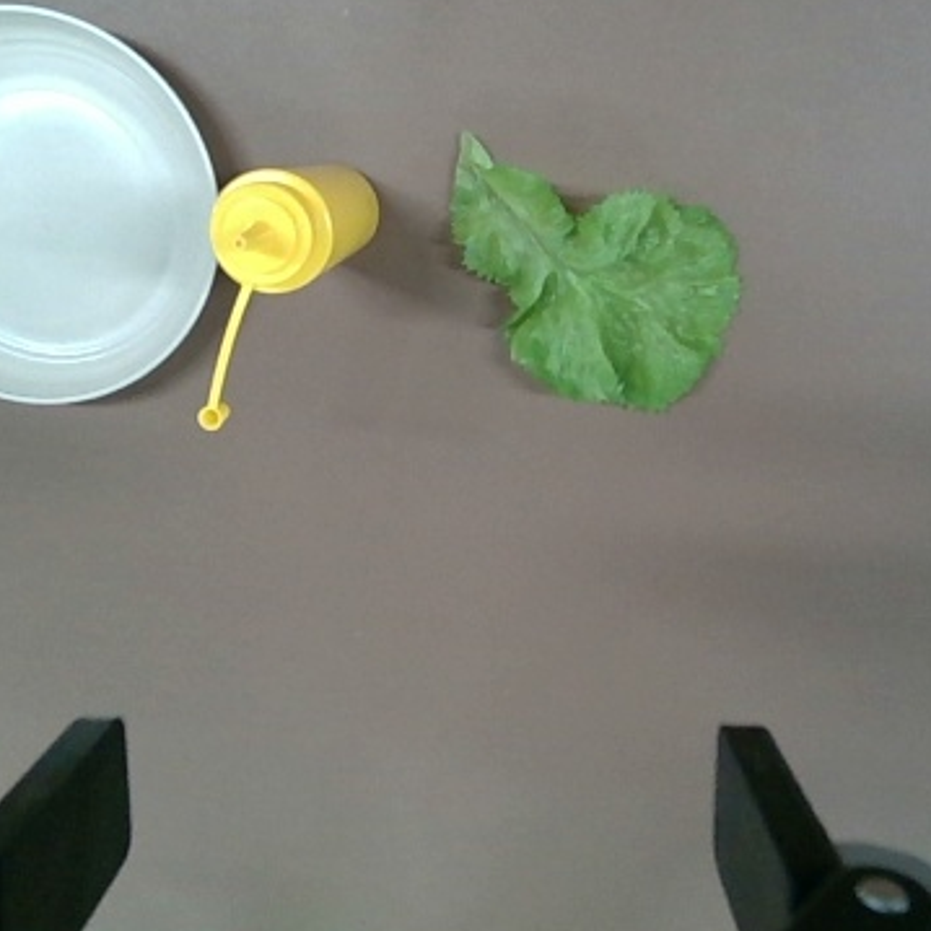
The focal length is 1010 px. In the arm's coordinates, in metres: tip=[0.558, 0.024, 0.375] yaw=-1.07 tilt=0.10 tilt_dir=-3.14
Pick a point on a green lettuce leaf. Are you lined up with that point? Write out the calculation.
Green lettuce leaf: at (621, 286)
Spot straight below the gripper: (503, 351)
Error right in the image ≈ 0.061 m
Error up in the image ≈ 0.035 m
Image right, in the arm's axes = (cos(yaw), sin(yaw)) = (cos(-1.07), sin(-1.07)) = (0.480, -0.877)
Image up, in the arm's axes = (-sin(yaw), cos(yaw)) = (0.877, 0.480)
Move = error right × image right + error up × image up = 0.061 × (0.480, -0.877) + 0.035 × (0.877, 0.480) = (0.060, -0.037) m
Goal = tip + move = (0.558, 0.024) + (0.060, -0.037) = (0.618, -0.013) m
Distance to move = √(0.060² + (-0.037)²) = 0.070 m
Lined up (within 0.02 m)? 0.070 ≥ 0.02, so no
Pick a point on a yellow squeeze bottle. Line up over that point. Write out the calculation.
Yellow squeeze bottle: at (286, 224)
Spot straight below the gripper: (503, 351)
Error right in the image ≈ -0.074 m
Error up in the image ≈ 0.075 m
Image right, in the arm's axes = (cos(yaw), sin(yaw)) = (cos(-1.07), sin(-1.07)) = (0.480, -0.877)
Image up, in the arm's axes = (-sin(yaw), cos(yaw)) = (0.877, 0.480)
Move = error right × image right + error up × image up = -0.074 × (0.480, -0.877) + 0.075 × (0.877, 0.480) = (0.030, 0.101) m
Goal = tip + move = (0.558, 0.024) + (0.030, 0.101) = (0.588, 0.125) m
Distance to move = √(0.030² + 0.101²) = 0.105 m
Lined up before the move (within 0.02 m)? 0.105 ≥ 0.02, so no
